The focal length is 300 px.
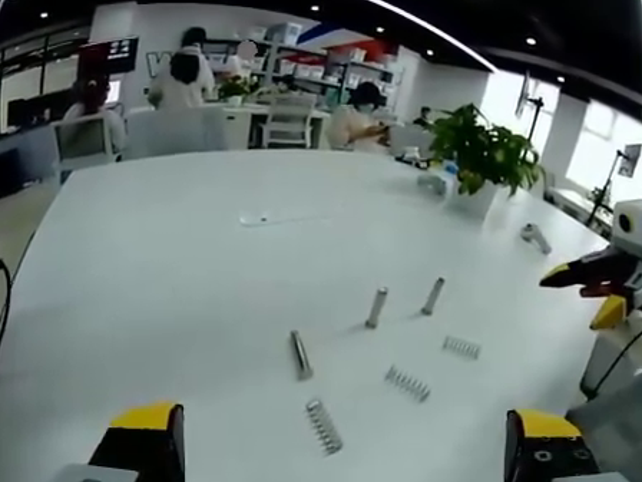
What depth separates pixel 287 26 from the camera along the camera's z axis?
14.834 ft

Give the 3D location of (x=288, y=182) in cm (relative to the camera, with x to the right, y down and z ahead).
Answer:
(-8.9, -15.9, 81.7)

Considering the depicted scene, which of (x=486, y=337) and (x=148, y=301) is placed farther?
(x=486, y=337)

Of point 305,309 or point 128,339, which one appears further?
point 305,309

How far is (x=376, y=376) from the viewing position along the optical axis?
11.76 inches

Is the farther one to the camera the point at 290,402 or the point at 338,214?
the point at 338,214

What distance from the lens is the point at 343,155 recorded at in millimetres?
1267

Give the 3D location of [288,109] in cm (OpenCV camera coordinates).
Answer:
(-35.1, -135.2, 290.7)

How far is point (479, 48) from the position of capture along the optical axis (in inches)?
166.87

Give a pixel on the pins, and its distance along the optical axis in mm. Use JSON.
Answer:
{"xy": [377, 306], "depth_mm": 352}

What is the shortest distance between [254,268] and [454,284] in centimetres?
33.9

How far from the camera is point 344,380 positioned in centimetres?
28.9

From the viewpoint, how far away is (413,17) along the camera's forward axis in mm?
3817

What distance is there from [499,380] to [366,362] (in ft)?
0.583

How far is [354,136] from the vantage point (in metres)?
2.085

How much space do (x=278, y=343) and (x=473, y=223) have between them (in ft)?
2.362

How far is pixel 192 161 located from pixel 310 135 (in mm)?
2483

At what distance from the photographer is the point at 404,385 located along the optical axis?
0.290 m
